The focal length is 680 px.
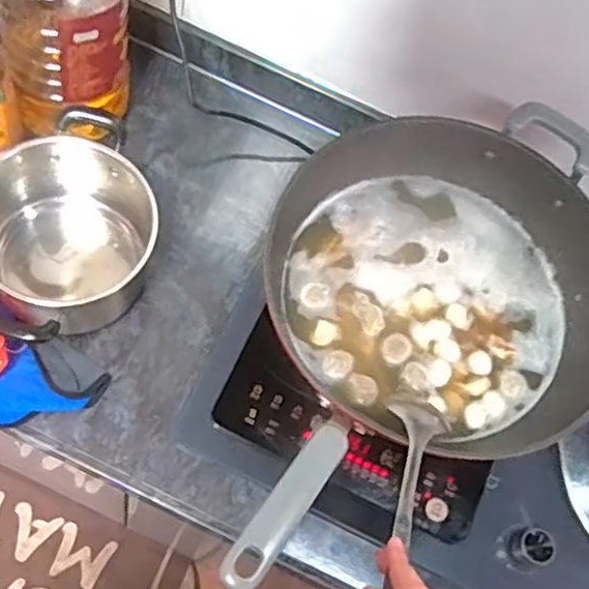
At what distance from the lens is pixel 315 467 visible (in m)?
0.564

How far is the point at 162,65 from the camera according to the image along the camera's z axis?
1.035 metres

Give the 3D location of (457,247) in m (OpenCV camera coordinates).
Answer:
(0.173, -0.044, 0.797)

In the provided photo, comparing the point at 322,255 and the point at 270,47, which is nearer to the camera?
the point at 322,255

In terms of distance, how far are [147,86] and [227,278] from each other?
0.329 meters

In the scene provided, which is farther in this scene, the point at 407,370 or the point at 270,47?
the point at 270,47

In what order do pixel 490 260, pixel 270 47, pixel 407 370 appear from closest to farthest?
pixel 407 370, pixel 490 260, pixel 270 47

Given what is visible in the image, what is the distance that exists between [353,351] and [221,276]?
249mm

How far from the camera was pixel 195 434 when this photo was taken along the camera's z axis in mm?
795

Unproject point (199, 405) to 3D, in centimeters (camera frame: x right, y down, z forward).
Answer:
(-11.9, 13.9, 81.0)

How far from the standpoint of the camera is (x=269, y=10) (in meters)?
0.922

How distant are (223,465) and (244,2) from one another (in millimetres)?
584

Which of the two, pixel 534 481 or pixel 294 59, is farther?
pixel 294 59

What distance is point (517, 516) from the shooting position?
84.9cm

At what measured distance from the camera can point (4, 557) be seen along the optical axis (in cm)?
139.0

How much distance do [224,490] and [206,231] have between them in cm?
34.8

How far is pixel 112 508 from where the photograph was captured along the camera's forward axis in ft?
4.859

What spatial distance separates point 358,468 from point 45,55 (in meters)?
0.621

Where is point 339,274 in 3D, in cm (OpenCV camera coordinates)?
(4.3, -1.5, 75.0)

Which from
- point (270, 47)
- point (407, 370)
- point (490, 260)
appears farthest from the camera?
point (270, 47)

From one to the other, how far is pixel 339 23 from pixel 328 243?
12.10 inches

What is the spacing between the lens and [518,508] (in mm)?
852

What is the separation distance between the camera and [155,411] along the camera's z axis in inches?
31.22
